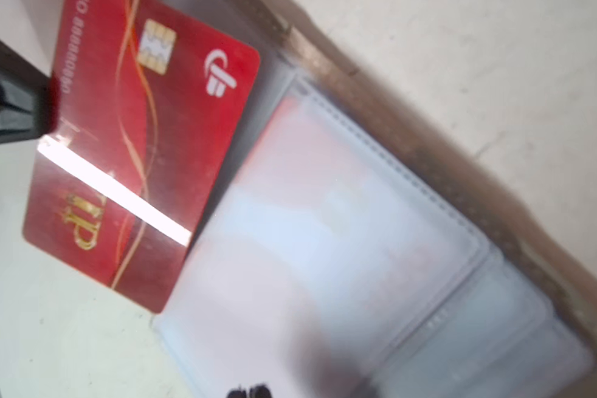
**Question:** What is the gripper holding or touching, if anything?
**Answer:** The black finger at the left edge appears to be touching or gripping the red card.

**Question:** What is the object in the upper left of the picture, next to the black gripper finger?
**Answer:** A red plastic chip card

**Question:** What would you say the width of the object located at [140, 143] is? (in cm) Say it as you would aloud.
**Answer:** five centimetres

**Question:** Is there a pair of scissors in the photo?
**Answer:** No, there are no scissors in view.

